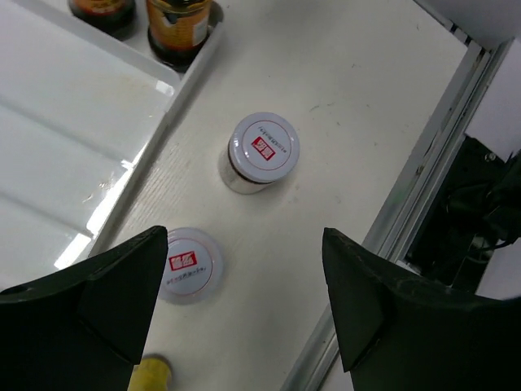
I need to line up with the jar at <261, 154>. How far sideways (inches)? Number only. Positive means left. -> -0.4
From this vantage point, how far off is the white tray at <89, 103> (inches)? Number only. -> 13.1
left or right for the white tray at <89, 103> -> left
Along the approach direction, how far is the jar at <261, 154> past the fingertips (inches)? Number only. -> 4.8
